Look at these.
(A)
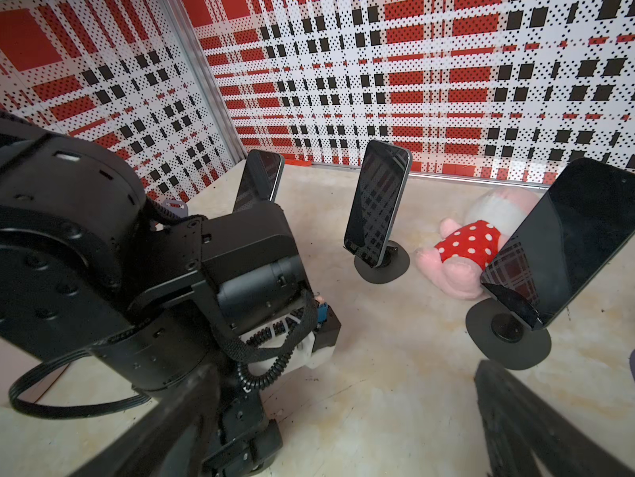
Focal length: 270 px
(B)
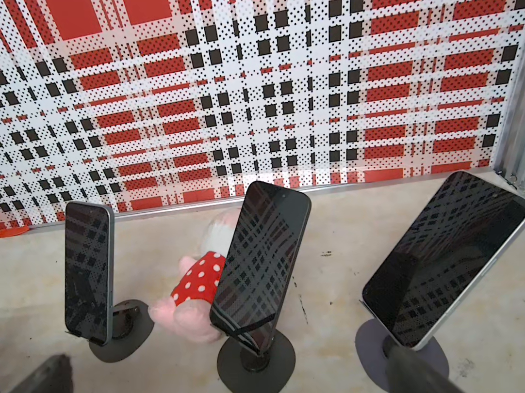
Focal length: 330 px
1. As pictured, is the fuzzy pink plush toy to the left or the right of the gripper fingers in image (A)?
right
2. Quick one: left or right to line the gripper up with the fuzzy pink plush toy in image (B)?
left
